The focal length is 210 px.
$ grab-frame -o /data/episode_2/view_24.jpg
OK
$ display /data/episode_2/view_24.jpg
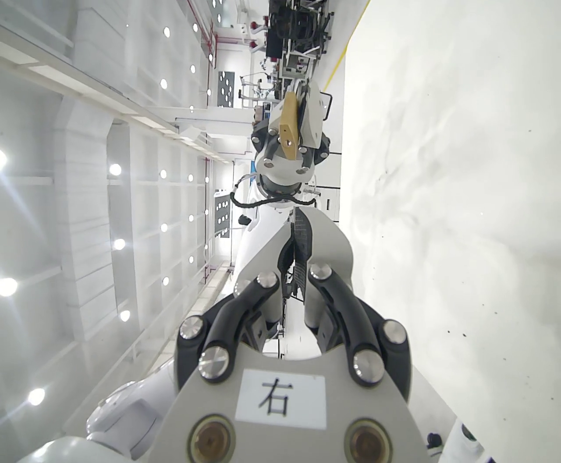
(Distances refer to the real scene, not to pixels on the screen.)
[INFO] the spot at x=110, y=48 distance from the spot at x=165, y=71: 1.3 metres.
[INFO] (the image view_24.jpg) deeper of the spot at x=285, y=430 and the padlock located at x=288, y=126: The padlock located at x=288, y=126.
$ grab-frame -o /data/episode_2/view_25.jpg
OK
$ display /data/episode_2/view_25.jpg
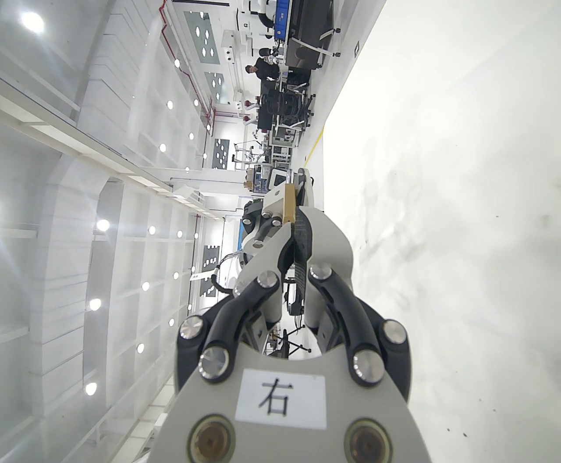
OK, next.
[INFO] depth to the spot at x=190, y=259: 5.9 metres.
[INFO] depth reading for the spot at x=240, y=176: 4.5 metres.
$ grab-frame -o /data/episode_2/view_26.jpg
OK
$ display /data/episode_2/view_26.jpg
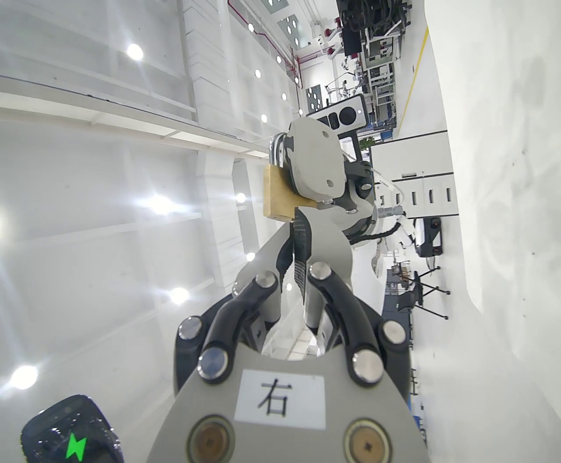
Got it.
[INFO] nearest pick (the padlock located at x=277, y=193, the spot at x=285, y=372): The spot at x=285, y=372.
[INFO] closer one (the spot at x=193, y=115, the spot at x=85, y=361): The spot at x=85, y=361.
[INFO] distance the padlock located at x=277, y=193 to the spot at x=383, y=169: 2.0 metres.
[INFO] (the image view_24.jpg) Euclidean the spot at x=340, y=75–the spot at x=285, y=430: 3.5 metres.
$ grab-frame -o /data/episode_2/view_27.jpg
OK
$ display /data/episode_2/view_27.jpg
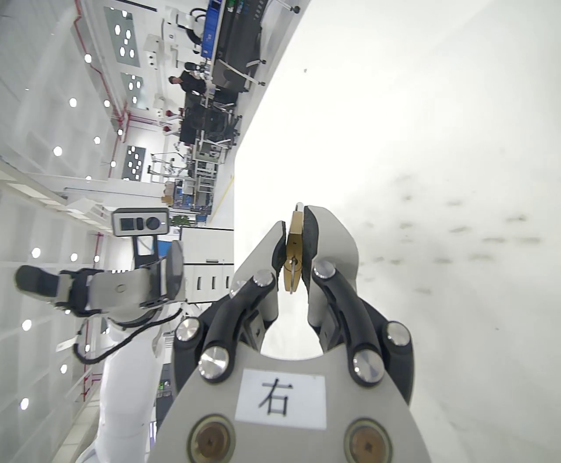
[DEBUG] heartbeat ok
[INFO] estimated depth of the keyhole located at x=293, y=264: 0.1 metres.
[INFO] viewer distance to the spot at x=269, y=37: 2.6 metres.
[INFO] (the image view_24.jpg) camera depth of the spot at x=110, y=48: 2.7 metres.
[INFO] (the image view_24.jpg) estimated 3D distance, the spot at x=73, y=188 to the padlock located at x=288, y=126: 3.7 metres.
